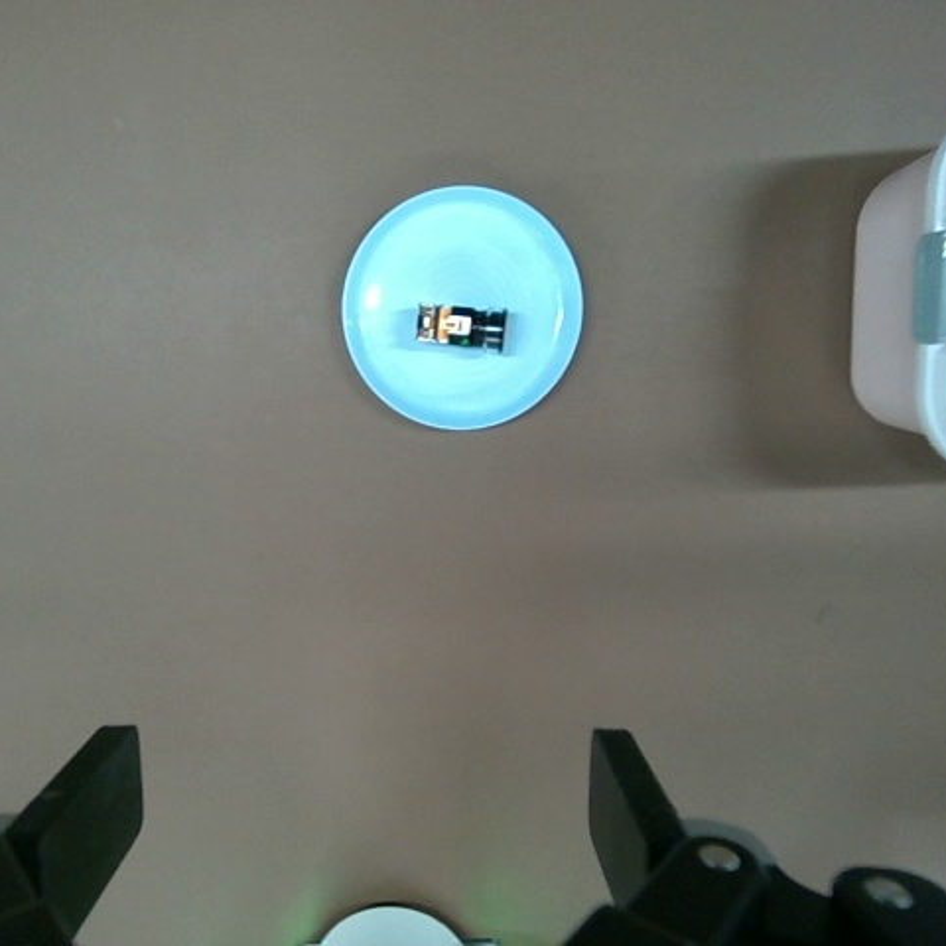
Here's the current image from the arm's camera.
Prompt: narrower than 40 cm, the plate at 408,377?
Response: Yes

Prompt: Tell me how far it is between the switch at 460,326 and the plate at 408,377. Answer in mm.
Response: Looks like 63 mm.

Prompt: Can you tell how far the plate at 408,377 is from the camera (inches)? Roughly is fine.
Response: It's about 24 in away.

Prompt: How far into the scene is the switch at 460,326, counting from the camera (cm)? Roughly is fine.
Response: Looks like 58 cm.

